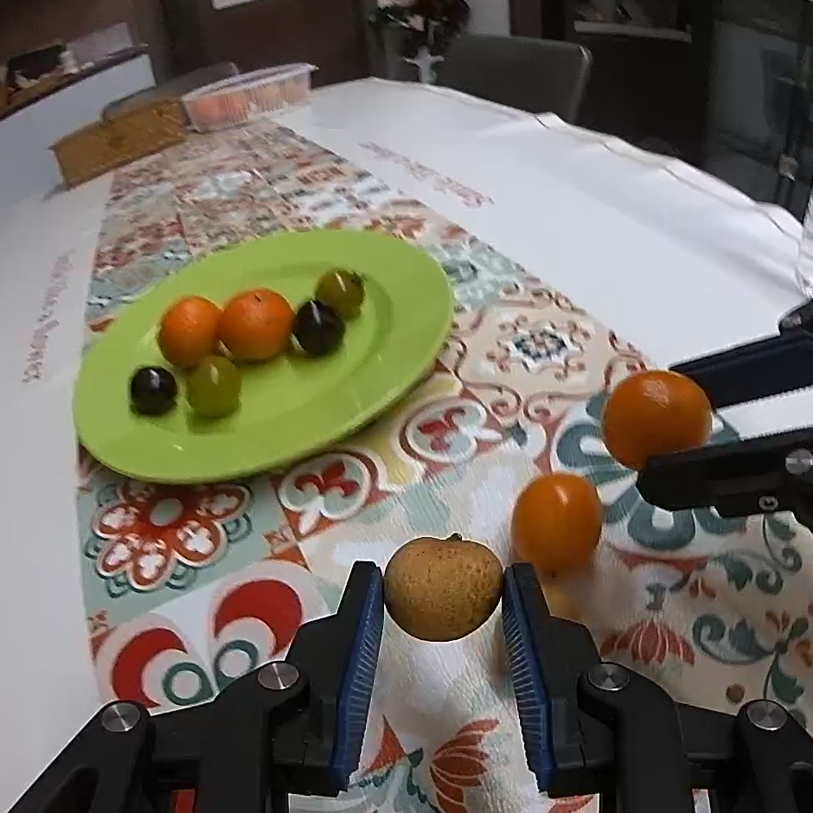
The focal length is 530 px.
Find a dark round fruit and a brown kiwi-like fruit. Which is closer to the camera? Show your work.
Dark round fruit: pixel (320, 329), depth: about 25.4 cm
Brown kiwi-like fruit: pixel (440, 582), depth: about 11.4 cm
Compare the depths: 11.4 < 25.4
Closer: brown kiwi-like fruit
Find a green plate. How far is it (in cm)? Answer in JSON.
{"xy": [301, 406], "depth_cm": 23.5}
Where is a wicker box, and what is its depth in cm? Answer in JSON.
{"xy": [152, 125], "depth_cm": 72.9}
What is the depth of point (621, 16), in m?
2.021
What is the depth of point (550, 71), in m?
0.613
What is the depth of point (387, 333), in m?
0.266
